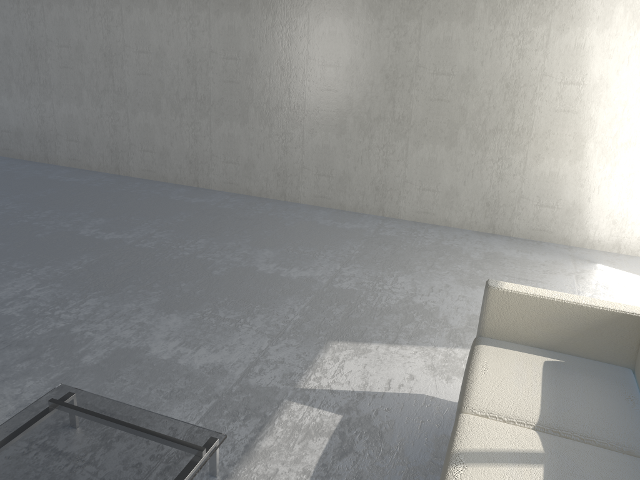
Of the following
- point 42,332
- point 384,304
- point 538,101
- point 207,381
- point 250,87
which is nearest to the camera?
point 207,381

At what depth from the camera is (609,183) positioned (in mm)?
4444

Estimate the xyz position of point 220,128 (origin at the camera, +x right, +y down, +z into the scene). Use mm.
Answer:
(-986, -1110, 5515)

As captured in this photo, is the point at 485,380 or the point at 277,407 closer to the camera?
the point at 485,380

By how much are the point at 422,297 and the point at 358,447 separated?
1.51 metres

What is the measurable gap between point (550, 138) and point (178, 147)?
357cm

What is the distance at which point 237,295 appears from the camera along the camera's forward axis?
3.41 metres

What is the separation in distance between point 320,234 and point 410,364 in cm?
199

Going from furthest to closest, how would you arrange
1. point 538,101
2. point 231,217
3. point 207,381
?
point 231,217 → point 538,101 → point 207,381

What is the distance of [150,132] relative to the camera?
5820mm

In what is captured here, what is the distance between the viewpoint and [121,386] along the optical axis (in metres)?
2.47

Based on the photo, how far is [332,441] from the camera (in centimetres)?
221

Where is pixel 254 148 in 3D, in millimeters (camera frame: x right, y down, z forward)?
(-642, -900, 5451)

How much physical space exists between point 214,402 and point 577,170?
139 inches

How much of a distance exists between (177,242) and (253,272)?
0.81 m

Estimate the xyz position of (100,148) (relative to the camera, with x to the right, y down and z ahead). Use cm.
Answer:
(-242, -101, 611)

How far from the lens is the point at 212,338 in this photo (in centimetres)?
291

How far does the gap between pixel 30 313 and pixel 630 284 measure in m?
3.92

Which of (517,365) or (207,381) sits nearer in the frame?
(517,365)

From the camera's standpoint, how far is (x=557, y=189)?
15.1 feet

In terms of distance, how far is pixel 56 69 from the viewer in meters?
6.00

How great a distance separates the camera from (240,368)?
2.66m

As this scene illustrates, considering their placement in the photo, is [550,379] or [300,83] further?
[300,83]
